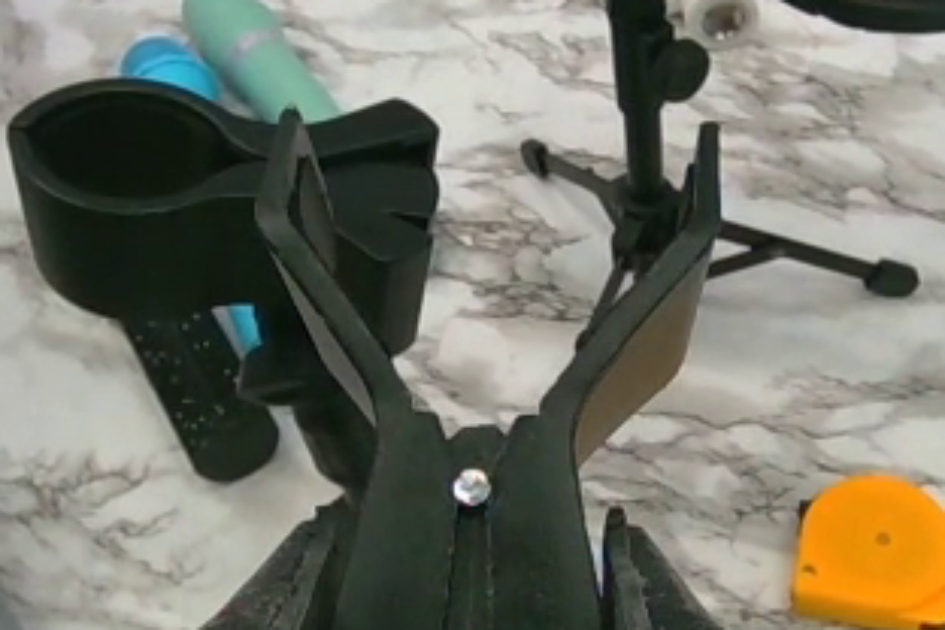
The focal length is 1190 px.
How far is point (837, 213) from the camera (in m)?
0.556
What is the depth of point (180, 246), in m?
0.268
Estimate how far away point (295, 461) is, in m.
0.510
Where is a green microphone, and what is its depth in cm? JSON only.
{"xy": [234, 28], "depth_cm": 62.1}
